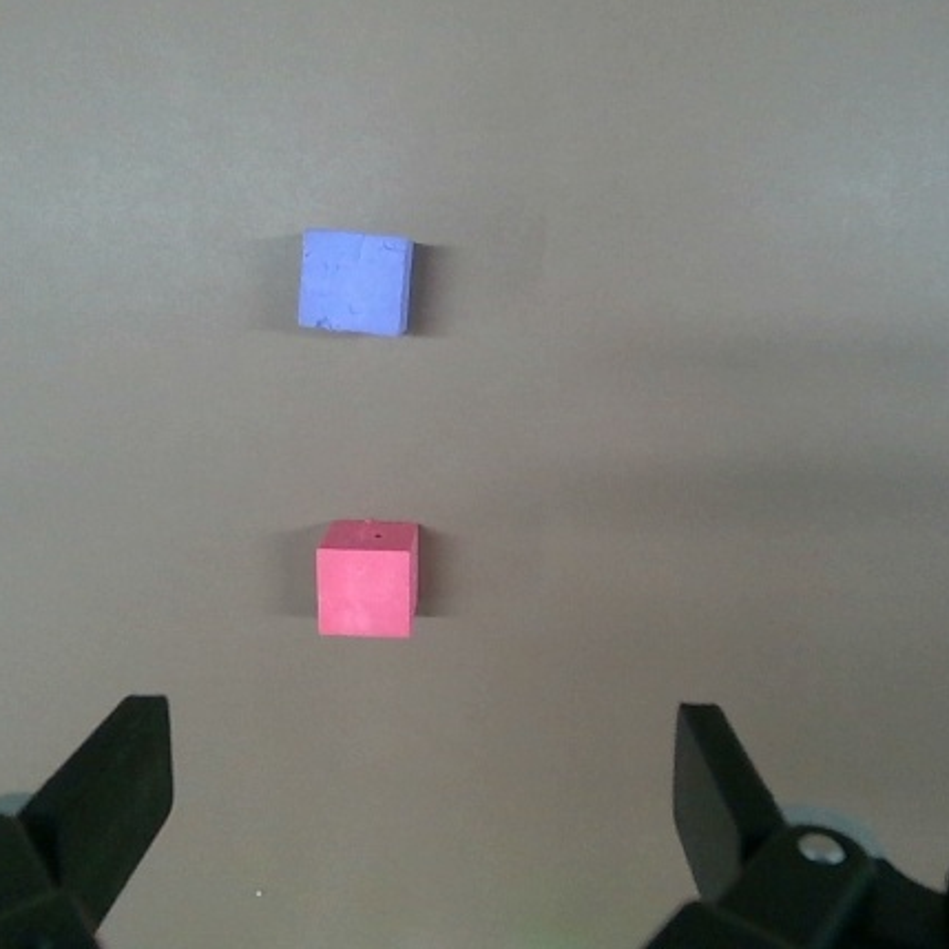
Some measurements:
The pinkish-red block @ x=366, y=567 closer than 20 centimetres to the fingertips? -> No
left or right for the purple-blue block @ x=355, y=284 -> left
What is the depth gap between the gripper fingertips and the purple-blue block @ x=355, y=284, along the approach direction only (centimetres)? Just the number. -> 36.1
